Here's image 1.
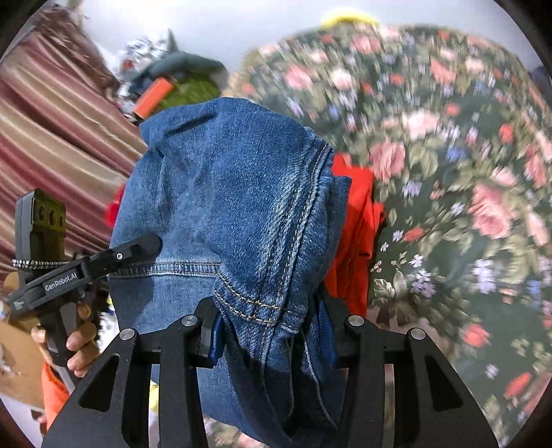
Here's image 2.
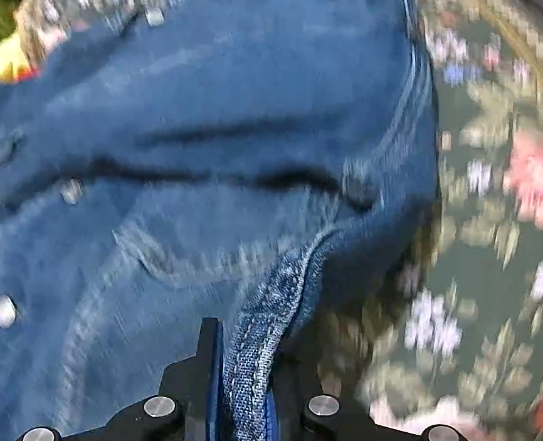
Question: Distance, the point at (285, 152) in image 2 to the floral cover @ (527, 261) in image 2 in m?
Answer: 0.126

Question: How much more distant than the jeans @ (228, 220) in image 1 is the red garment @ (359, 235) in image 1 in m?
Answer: 0.074

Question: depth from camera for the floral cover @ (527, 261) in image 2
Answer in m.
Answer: 0.145

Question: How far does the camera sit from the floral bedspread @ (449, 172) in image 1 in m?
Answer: 0.141

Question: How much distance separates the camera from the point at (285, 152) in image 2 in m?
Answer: 0.186

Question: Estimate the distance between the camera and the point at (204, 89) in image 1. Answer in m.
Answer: 1.201

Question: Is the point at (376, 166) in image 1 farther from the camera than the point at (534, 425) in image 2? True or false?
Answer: true

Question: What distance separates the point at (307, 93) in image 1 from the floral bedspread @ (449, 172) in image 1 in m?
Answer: 0.228

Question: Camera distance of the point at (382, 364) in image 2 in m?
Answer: 0.142

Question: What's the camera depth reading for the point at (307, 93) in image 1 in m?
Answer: 0.272

